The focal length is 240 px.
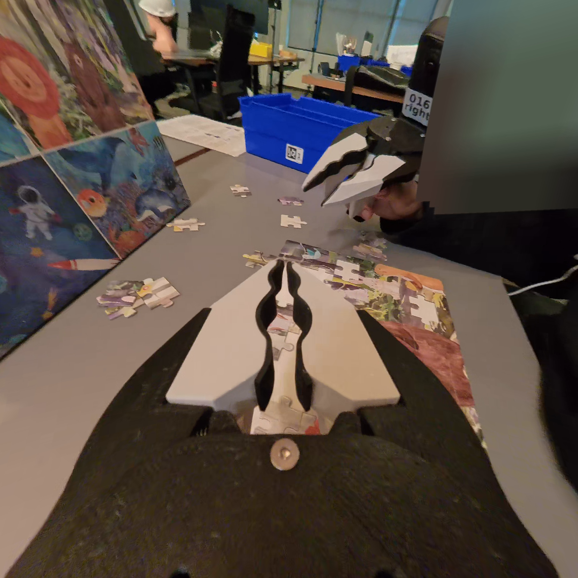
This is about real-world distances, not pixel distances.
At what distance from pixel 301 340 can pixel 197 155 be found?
0.51 m

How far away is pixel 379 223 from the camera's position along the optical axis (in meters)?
0.42

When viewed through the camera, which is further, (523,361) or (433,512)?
(523,361)

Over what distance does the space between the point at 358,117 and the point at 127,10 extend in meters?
0.47

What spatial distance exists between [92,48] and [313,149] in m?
0.35

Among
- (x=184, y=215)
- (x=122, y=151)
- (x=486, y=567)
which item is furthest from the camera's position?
(x=184, y=215)

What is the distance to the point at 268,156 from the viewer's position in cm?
55.8

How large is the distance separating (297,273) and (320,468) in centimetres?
8.5

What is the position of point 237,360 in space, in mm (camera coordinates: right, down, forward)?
(-16, 22, 75)

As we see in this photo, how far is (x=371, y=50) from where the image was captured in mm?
1952

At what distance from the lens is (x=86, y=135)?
23.8 cm

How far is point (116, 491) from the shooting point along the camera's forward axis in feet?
0.15

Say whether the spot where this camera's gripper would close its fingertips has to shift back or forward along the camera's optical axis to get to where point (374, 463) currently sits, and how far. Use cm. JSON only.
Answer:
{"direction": "back", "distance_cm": 10.4}

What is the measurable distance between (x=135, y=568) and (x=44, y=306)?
0.26 m

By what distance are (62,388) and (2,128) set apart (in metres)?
0.20

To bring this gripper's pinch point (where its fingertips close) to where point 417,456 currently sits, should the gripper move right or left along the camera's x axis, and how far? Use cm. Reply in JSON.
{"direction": "right", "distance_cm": 2.8}

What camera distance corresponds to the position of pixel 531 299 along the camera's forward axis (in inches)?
13.32

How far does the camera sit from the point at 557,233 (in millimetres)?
311

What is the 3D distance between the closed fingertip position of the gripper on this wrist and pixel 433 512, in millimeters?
125

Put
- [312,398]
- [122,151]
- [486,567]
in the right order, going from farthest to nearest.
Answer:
[122,151] → [312,398] → [486,567]

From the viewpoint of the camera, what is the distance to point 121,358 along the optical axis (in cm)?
20.1

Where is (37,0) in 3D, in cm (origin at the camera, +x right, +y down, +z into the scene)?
(-20.5, -23.6, 19.8)

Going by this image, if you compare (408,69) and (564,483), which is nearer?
(564,483)

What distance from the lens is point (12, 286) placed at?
191mm

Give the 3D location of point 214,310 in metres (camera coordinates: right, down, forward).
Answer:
(-0.029, 0.008, 0.096)

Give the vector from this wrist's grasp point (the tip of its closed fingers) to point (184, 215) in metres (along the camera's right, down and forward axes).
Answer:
(-0.156, -0.095, 0.209)
